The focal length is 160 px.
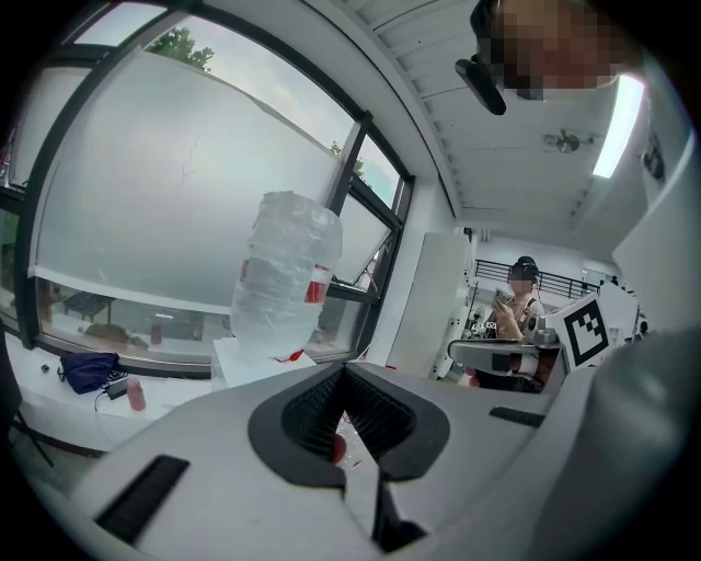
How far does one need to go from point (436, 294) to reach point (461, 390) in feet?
4.855

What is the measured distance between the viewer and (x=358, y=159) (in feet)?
4.075

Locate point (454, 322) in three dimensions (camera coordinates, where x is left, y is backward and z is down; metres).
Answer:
(-0.962, -1.346, 0.390)

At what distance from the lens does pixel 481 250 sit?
256.01 inches

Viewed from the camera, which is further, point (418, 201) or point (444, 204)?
point (444, 204)

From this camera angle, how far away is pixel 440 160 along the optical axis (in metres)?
1.442

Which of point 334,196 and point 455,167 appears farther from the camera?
point 455,167

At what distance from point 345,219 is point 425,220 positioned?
876mm

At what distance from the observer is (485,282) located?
6144 mm

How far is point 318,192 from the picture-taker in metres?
1.022

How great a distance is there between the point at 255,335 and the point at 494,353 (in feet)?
1.434

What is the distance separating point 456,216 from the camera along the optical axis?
2.423 m

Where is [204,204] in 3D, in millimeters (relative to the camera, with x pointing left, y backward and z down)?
(695, -601, -366)

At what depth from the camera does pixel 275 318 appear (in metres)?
0.352

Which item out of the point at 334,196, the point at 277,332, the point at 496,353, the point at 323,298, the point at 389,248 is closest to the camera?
the point at 496,353

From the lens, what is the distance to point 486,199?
6.349 feet

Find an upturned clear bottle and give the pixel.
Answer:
(283, 273)

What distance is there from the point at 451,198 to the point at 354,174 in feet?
5.824
